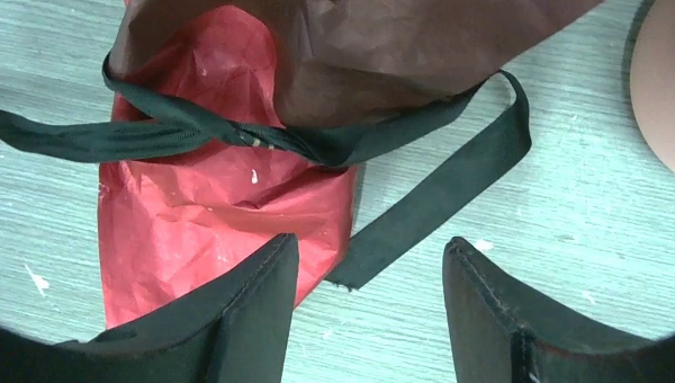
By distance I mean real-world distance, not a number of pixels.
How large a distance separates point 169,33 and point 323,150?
0.075 m

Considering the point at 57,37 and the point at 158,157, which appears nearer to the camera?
the point at 158,157

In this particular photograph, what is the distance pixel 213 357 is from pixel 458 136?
0.650 ft

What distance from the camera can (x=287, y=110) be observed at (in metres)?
0.194

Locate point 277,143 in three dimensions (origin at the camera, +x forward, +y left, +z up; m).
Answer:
(0.204, 0.024, 0.020)

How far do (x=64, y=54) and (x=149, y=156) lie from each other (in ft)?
0.379

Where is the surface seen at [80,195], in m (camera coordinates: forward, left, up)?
(0.304, 0.154, -0.002)

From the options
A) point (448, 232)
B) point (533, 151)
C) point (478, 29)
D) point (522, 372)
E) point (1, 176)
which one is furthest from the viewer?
point (1, 176)

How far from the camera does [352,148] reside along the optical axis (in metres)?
0.191

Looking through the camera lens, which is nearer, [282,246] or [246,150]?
[282,246]

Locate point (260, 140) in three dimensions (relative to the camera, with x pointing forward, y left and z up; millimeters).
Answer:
(203, 31, 21)

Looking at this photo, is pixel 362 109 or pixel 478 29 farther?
pixel 362 109

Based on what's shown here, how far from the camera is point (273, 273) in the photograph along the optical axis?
0.382 ft

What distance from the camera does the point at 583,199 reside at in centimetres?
24.3

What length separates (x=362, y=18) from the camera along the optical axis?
0.146m

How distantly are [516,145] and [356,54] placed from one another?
0.124 metres

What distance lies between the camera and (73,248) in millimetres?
315

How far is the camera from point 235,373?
8.7cm

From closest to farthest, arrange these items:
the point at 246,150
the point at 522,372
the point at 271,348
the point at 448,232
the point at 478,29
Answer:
the point at 522,372 < the point at 271,348 < the point at 478,29 < the point at 246,150 < the point at 448,232

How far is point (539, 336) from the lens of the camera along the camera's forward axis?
0.232 feet

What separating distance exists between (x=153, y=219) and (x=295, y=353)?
121mm

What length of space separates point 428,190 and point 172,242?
5.22 inches

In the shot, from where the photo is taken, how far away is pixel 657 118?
19.3 cm
